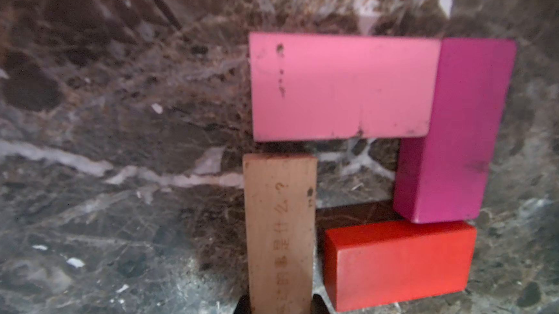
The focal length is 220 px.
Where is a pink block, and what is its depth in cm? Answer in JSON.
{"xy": [334, 86], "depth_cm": 6.7}
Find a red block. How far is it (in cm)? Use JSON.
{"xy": [397, 260], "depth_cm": 8.8}
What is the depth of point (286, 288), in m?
0.082
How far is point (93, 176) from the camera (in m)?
0.079
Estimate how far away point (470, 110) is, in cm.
7.5
